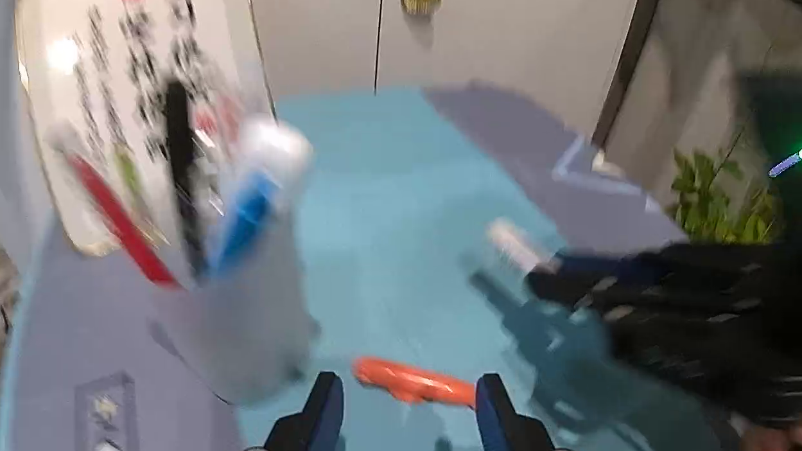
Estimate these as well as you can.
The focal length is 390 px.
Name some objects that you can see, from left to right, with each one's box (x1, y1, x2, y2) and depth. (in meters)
red pen: [65, 153, 180, 288], 0.112 m
white pen holder: [148, 213, 313, 404], 0.143 m
black pen: [164, 80, 206, 280], 0.134 m
orange marker: [353, 357, 475, 408], 0.188 m
green potted plant: [667, 134, 778, 243], 0.467 m

